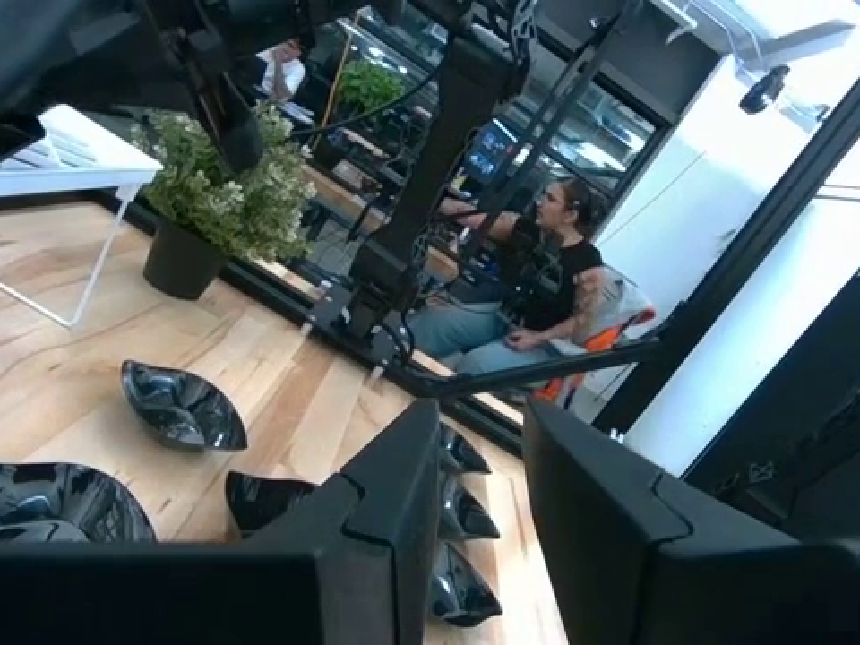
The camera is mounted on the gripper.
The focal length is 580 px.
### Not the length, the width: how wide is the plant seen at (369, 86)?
0.21 metres.

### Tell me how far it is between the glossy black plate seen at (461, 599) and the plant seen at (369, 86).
1.90 metres.

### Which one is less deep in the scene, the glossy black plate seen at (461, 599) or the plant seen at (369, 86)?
The glossy black plate.

